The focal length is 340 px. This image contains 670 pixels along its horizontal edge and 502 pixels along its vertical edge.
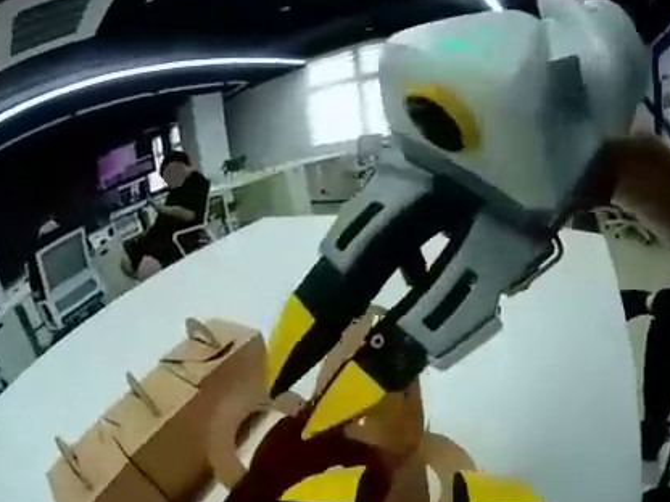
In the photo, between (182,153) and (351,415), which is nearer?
(351,415)

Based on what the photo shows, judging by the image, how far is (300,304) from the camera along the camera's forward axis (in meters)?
0.15

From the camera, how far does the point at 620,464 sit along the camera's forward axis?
16.9cm

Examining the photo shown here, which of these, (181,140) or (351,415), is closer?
(351,415)

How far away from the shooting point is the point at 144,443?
0.730ft

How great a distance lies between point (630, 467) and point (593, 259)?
1.608ft

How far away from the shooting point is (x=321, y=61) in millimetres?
4765

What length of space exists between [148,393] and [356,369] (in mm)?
271

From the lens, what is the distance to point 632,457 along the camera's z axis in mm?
169

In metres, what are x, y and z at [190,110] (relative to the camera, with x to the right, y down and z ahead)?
(-2.584, -2.520, 5.229)

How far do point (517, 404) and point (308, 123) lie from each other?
547.5cm

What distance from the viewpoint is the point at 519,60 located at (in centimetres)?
6.7

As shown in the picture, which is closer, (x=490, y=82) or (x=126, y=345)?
(x=490, y=82)

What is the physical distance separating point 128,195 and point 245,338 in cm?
313.9

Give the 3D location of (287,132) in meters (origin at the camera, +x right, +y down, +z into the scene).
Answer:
(-0.849, -1.989, 5.450)

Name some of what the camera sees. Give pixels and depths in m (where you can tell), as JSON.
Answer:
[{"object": "closed boxes", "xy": [161, 435], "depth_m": 0.239}, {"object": "white table", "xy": [556, 386], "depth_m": 0.280}, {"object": "opened paper box", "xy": [393, 459]}]

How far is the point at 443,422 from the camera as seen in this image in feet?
0.92

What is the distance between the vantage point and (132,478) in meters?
0.20
